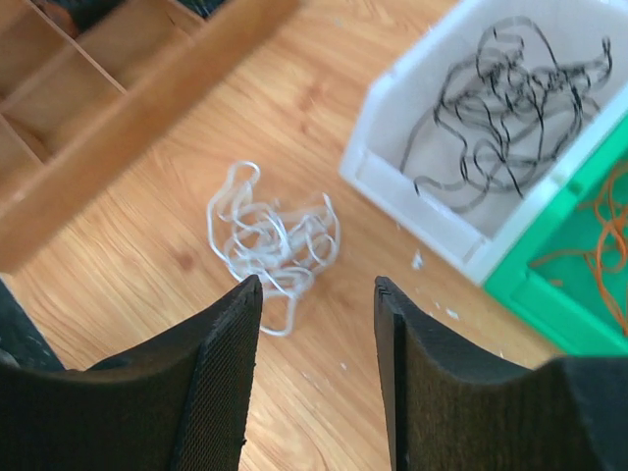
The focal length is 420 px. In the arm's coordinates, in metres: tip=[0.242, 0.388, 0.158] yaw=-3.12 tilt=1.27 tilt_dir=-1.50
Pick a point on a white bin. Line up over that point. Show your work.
White bin: pixel (473, 235)
Where the gripper would land: (362, 345)
Offset right in the image ~ 0.071 m
Offset up in the image ~ 0.054 m
Image right, in the arm's axes = (cos(yaw), sin(yaw)) = (cos(-3.12), sin(-3.12)) = (-1.000, -0.022)
Image up, in the arm's axes = (-sin(yaw), cos(yaw)) = (0.022, -1.000)
Move = offset right * image right + offset up * image up = 0.071 * (-1.000, -0.022) + 0.054 * (0.022, -1.000) = (-0.070, -0.056) m
New position = tip + move = (0.242, 0.388) + (-0.070, -0.056) = (0.172, 0.332) m
Length of the move = sqrt((-0.070)**2 + (-0.056)**2) = 0.090 m
Lined up already (within 0.02 m)? 0.090 >= 0.02, so no
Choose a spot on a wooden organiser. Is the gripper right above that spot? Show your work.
Wooden organiser: pixel (49, 107)
Where the gripper would land: (362, 345)
Offset right in the image ~ -0.268 m
Offset up in the image ~ 0.206 m
Image right, in the arm's axes = (cos(yaw), sin(yaw)) = (cos(-3.12), sin(-3.12)) = (-1.000, -0.022)
Image up, in the arm's axes = (-sin(yaw), cos(yaw)) = (0.022, -1.000)
Move = offset right * image right + offset up * image up = -0.268 * (-1.000, -0.022) + 0.206 * (0.022, -1.000) = (0.273, -0.200) m
New position = tip + move = (0.242, 0.388) + (0.273, -0.200) = (0.515, 0.188) m
Length of the move = sqrt(0.273**2 + (-0.200)**2) = 0.338 m
Lined up (within 0.02 m)? 0.338 >= 0.02, so no
